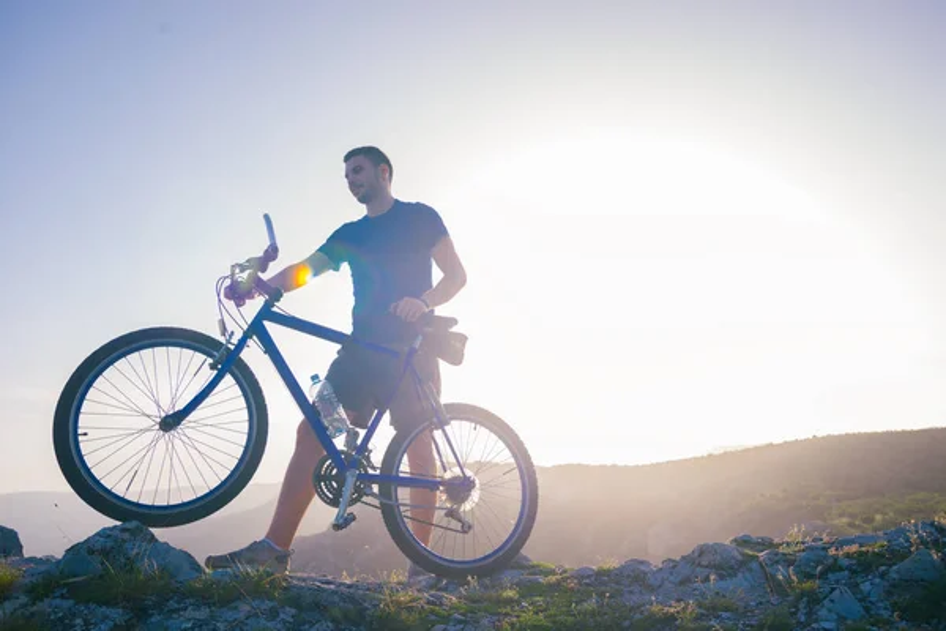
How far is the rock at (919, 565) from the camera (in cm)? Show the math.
Opposite edges: (891, 568), (942, 568)
Real size ≈ 37.3 cm
Apparent size = 942 - 891 = 51 px
Focal length ≈ 550 px
Distance = focal length * real size / apparent size = 550 * 37.3 / 51 = 402.3 cm
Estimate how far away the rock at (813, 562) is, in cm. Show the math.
Opposite edges: (794, 562), (832, 562)
Real size ≈ 31.2 cm
Apparent size = 832 - 794 = 38 px
Distance = focal length * real size / apparent size = 550 * 31.2 / 38 = 451.6 cm
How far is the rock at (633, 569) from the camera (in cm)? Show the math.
Opposite edges: (616, 570), (654, 570)
Real size ≈ 34.6 cm
Apparent size = 654 - 616 = 38 px
Distance = focal length * real size / apparent size = 550 * 34.6 / 38 = 500.8 cm
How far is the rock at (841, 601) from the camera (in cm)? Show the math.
Opposite edges: (818, 612), (865, 612)
Real size ≈ 31.9 cm
Apparent size = 865 - 818 = 47 px
Distance = focal length * real size / apparent size = 550 * 31.9 / 47 = 373.3 cm
